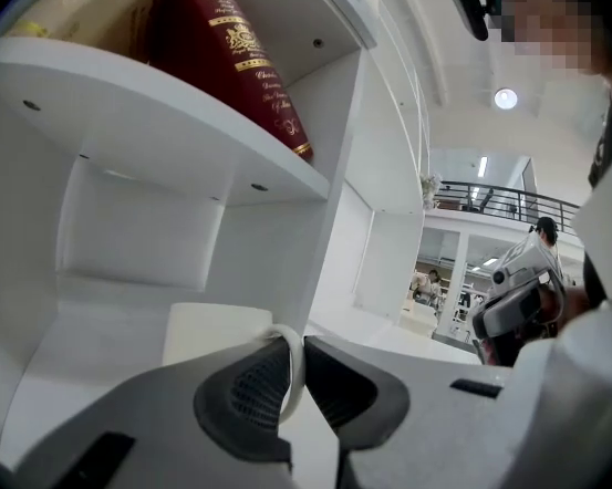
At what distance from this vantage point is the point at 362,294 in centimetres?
78.1

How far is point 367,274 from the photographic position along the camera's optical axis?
78.5cm

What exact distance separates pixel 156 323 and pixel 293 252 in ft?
0.959

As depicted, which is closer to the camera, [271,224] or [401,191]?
[271,224]

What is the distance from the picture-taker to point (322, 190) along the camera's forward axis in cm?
12.8

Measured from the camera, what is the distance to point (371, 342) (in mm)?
433

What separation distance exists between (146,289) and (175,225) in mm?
122

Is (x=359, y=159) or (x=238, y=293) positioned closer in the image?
(x=238, y=293)

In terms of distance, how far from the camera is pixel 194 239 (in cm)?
27.0

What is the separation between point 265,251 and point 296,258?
46mm

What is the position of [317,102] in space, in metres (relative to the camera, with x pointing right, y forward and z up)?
(0.016, 0.176, 0.178)

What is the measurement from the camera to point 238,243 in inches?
8.40

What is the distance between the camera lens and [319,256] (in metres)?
0.134

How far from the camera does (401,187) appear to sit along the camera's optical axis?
1.729 ft

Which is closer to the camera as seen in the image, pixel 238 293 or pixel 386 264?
pixel 238 293

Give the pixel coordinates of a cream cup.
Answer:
(216, 331)

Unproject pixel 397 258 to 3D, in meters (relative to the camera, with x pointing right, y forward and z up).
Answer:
(0.423, 0.720, -0.059)

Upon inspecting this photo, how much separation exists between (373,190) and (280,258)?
59.1cm
